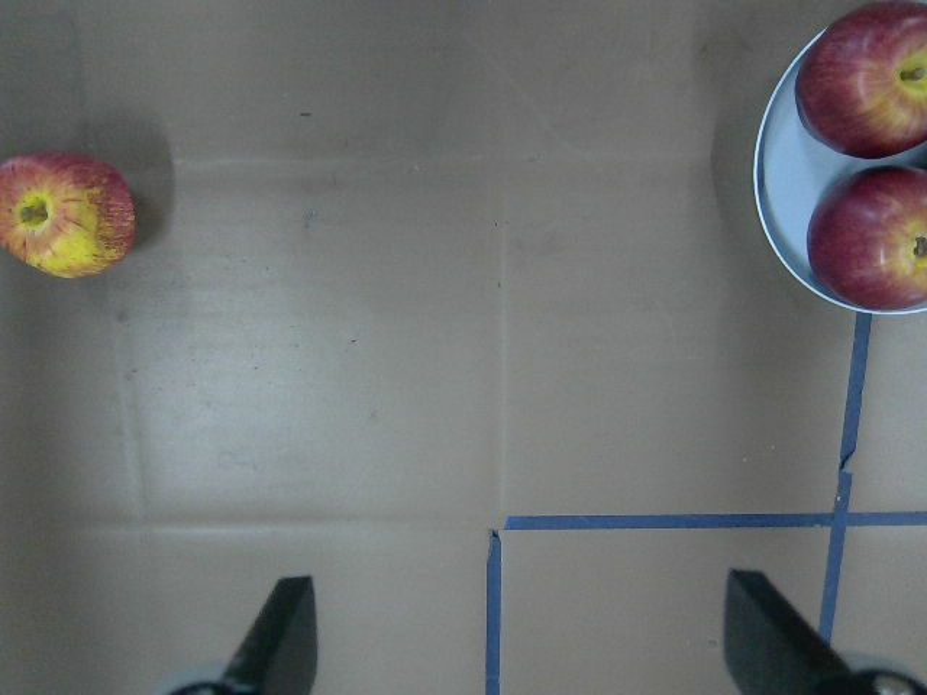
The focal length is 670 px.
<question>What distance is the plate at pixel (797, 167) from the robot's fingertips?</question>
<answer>34.8 cm</answer>
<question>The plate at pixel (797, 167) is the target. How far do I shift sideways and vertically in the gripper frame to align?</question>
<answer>right by 18.6 cm / up by 13.8 cm</answer>
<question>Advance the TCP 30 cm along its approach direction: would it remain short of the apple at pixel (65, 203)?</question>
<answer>no</answer>
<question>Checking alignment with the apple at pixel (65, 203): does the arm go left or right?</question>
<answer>left</answer>
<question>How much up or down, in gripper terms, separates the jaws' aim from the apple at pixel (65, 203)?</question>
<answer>up by 11.2 cm</answer>
